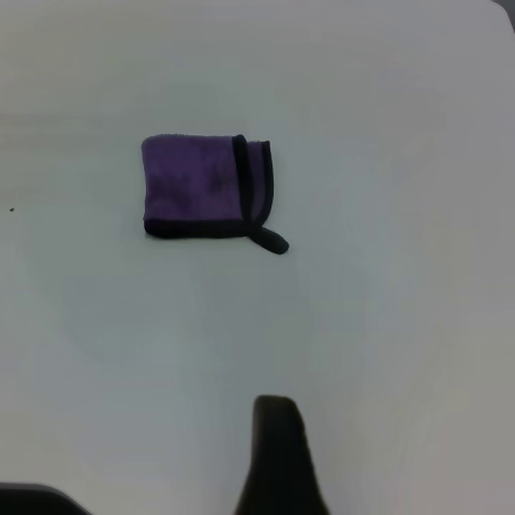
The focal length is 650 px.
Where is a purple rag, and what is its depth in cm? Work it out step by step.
Location: (204, 186)
Endpoints: (145, 192), (273, 194)
Apparent size = √((273 - 145)² + (194 - 192)²) = 128 px
True size ≈ 11.6 cm
Distance = focal length × true size / apparent size = 650 × 11.6 / 128 = 58.9 cm
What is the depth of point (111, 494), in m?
0.458
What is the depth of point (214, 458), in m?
0.470
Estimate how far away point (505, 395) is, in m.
0.494
